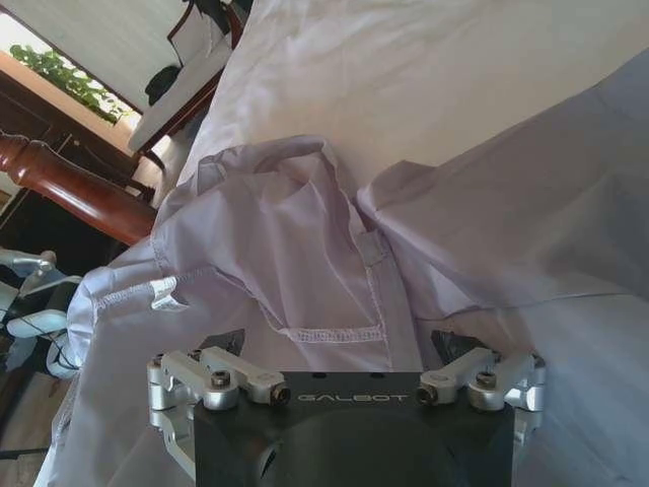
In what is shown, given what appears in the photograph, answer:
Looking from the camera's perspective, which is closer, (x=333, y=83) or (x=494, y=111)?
(x=494, y=111)

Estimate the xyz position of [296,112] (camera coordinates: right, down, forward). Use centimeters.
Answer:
(-2.9, -17.2, 50.6)

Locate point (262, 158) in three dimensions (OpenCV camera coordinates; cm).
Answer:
(-5.8, -9.0, 40.4)

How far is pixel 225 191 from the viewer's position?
35.1 cm

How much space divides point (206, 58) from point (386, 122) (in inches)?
121.59

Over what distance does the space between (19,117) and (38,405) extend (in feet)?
10.447

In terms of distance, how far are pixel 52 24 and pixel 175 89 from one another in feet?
4.780

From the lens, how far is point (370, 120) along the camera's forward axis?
0.375m

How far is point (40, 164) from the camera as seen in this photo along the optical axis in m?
0.713

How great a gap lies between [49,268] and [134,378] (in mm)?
2723

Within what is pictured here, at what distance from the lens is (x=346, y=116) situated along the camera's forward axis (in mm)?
411

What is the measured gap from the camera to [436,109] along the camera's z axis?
318 mm

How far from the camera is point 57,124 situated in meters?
4.420

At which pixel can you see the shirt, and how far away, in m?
[294,254], 0.284 m

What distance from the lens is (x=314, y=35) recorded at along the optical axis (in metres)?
0.583

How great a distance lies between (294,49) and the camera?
24.51 inches

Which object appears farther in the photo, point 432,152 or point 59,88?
point 59,88

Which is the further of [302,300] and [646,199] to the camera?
[302,300]
